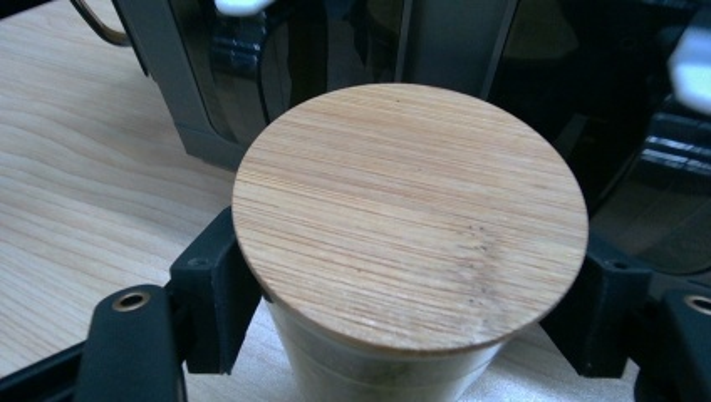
The width across the round wooden lid works out to 5.6 cm.
